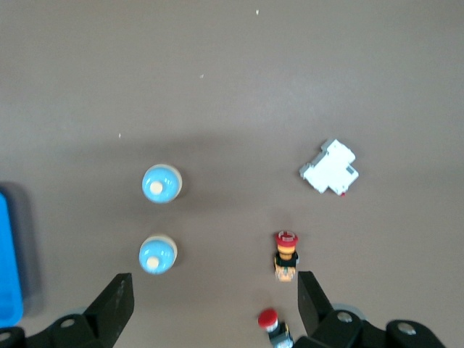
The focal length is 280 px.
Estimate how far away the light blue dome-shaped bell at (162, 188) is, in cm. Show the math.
Physical size ≈ 6.3 cm
Edge pixels: (162, 164), (162, 203)
Apparent size = 203 - 164 = 39 px
Distance from the camera = focal length · physical size / apparent size = 280 · 6.3 / 39 = 45.2 cm
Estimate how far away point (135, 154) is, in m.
0.47
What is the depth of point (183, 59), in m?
0.44
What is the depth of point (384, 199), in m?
0.47
